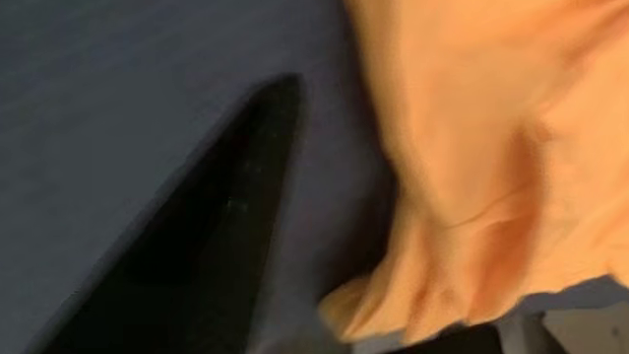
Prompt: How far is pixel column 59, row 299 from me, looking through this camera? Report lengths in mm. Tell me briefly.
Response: Somewhere near 214 mm.

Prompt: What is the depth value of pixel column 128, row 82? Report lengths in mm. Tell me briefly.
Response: The camera is 192 mm from pixel column 128, row 82.

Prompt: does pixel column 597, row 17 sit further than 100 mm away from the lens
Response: Yes

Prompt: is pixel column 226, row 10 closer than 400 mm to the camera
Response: Yes

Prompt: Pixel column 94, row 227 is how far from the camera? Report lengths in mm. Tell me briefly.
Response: 205 mm.

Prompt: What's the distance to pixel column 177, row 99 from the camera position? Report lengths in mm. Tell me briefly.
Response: Around 198 mm.

